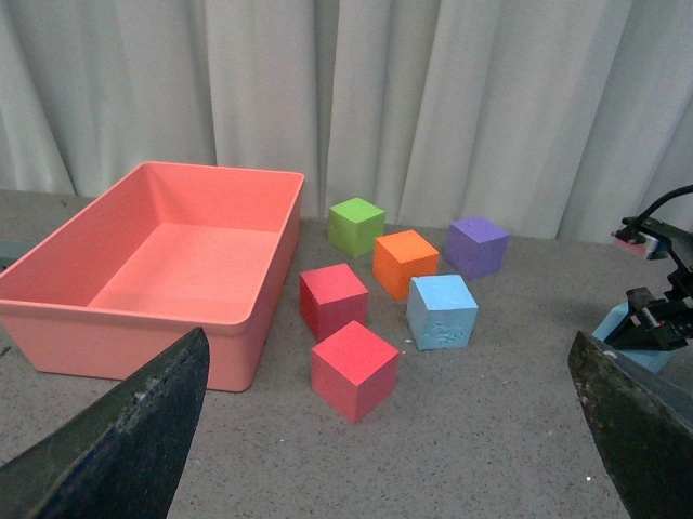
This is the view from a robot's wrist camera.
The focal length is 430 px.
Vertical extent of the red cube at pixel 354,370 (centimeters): 5.9
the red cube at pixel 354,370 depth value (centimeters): 38.1
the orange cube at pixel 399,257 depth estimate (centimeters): 53.6
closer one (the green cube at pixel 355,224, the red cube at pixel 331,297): red cube
